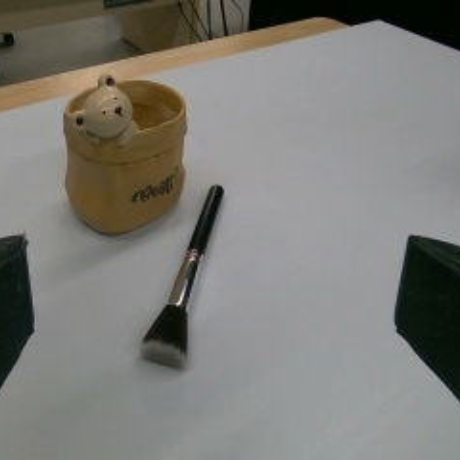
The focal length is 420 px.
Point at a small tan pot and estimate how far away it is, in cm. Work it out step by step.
Pixel: (123, 179)
Opposite edges: (68, 157), (181, 157)
Span in the image = 181 - 68 = 113 px
True span: about 7.2 cm
Distance = focal length * true span / span in the image = 420 * 7.2 / 113 = 26.8 cm
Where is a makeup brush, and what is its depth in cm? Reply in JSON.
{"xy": [163, 340], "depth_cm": 21.4}
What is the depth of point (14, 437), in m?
0.193
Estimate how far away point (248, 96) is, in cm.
44.3
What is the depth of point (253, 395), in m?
0.211
